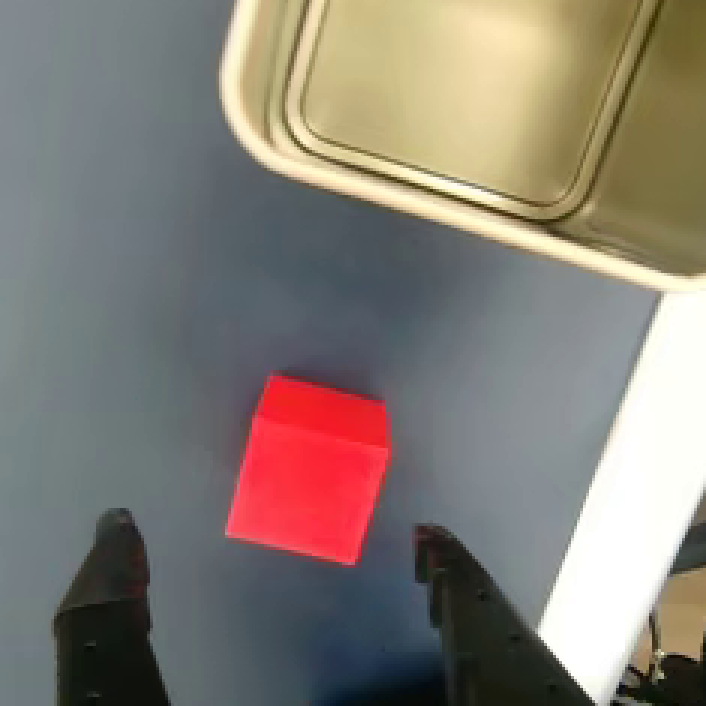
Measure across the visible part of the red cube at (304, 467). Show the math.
Physical size ≈ 3.2 cm
Endpoints: (246, 453), (380, 486)
Apparent size = √((380 − 246)² + (486 − 453)²) = 138 px
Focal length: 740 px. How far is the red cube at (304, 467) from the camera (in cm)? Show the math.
Distance from the camera = focal length × physical size / apparent size = 740 × 3.2 / 138 = 17.2 cm
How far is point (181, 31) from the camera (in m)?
0.182
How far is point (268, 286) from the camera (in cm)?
19.7
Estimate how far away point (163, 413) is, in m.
0.203
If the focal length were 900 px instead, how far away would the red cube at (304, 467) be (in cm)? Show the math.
Distance from the camera = focal length × physical size / apparent size = 900 × 3.2 / 138 = 20.9 cm
